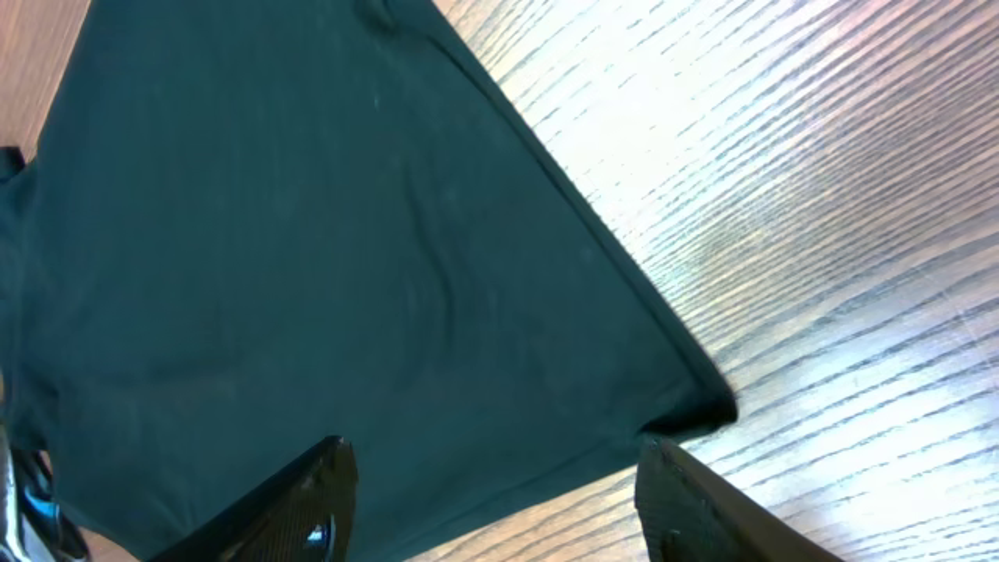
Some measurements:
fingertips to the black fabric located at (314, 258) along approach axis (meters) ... 0.223
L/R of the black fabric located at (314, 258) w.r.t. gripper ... left
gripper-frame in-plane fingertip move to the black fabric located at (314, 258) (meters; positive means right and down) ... (-0.115, 0.049)
